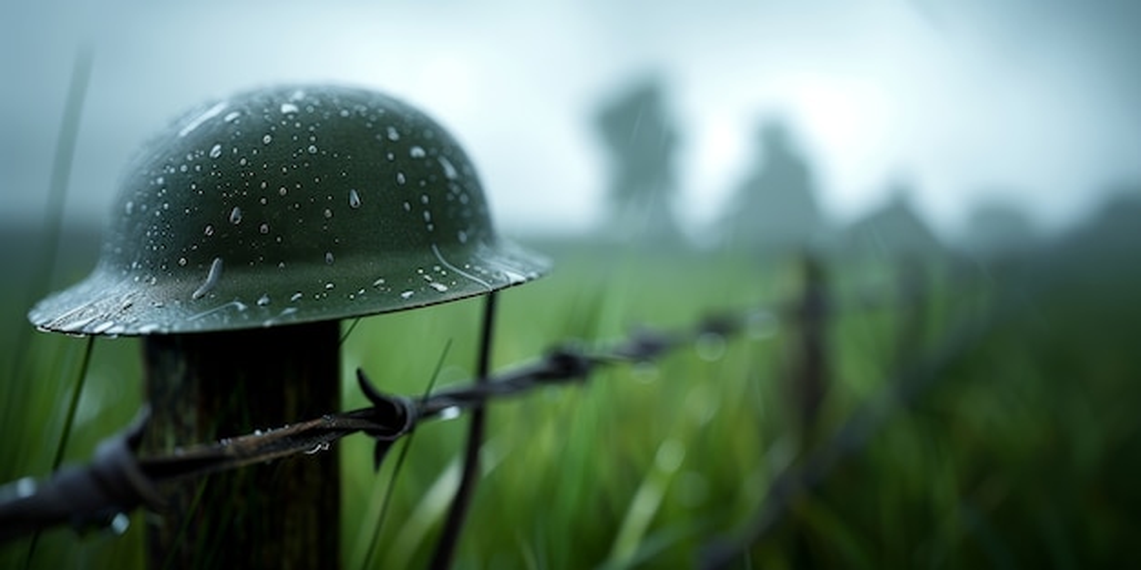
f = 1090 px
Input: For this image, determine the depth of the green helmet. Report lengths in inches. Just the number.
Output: 25.0
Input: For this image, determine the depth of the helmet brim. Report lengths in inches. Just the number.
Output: 24.1
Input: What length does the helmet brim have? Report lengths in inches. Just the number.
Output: 11.8
